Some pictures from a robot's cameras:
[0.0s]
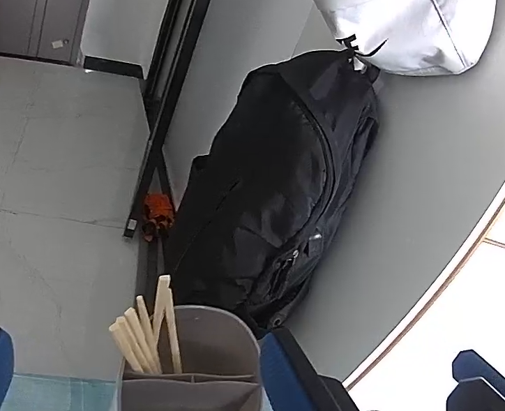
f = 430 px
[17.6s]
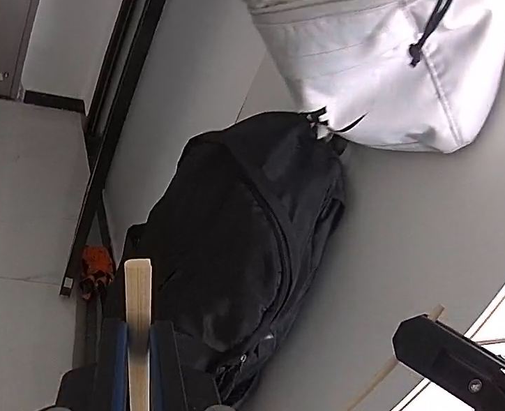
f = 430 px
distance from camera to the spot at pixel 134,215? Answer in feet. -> 4.0 feet.
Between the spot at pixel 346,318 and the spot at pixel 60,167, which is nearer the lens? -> The spot at pixel 346,318.
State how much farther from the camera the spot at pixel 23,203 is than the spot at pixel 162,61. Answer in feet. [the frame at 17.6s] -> 0.6 feet.
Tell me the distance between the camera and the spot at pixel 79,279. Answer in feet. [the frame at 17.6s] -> 3.7 feet.
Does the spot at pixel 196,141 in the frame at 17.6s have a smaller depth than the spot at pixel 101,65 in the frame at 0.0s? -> Yes.
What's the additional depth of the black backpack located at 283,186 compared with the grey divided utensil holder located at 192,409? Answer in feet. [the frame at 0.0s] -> 0.7 feet.
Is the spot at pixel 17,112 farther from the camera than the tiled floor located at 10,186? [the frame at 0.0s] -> Yes.
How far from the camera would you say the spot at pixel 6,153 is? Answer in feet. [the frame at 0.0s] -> 4.4 feet.
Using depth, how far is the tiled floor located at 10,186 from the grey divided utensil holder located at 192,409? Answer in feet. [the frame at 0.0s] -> 3.9 feet.
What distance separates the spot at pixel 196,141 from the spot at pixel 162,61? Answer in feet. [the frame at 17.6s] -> 2.4 feet.
